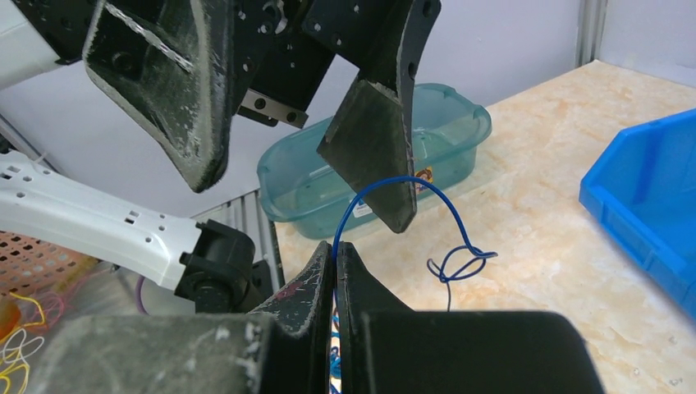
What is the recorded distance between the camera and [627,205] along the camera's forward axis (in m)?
0.420

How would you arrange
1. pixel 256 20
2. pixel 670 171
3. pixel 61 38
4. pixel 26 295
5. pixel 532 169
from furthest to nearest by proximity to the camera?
pixel 26 295
pixel 532 169
pixel 670 171
pixel 61 38
pixel 256 20

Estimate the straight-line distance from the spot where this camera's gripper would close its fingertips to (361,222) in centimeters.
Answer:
38.8

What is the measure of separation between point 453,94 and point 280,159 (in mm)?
326

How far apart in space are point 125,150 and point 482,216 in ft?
1.944

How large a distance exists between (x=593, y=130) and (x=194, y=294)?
610 millimetres

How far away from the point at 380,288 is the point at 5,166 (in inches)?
15.36

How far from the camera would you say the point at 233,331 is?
3.3 centimetres

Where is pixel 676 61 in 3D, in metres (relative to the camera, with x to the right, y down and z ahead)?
(0.558, -0.233, 0.597)

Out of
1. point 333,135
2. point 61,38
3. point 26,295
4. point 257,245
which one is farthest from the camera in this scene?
point 26,295

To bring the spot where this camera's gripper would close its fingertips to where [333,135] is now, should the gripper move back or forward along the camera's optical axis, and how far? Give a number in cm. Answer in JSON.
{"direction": "forward", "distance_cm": 4.0}

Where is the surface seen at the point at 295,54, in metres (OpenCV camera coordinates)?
(-0.027, -0.074, 0.180)

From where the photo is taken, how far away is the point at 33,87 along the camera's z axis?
1.712 feet

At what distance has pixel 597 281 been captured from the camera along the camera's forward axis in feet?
1.220

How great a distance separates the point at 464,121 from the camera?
0.575m

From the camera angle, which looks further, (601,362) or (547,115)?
(547,115)

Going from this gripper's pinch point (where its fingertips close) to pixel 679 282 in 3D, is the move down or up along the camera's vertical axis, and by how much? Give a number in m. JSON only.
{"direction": "down", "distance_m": 0.051}

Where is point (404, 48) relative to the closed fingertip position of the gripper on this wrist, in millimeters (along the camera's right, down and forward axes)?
(31, -92, 19)

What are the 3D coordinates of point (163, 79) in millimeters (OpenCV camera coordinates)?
(-59, -38, 112)

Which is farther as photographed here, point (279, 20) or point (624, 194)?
point (624, 194)

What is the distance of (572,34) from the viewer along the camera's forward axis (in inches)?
28.13

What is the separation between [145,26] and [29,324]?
71.0 cm

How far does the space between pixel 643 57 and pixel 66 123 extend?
100.4 centimetres

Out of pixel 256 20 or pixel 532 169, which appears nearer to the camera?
pixel 256 20

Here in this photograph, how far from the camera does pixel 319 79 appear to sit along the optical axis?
0.194 meters

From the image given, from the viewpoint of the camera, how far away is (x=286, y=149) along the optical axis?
0.659 m

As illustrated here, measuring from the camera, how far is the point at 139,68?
0.418ft
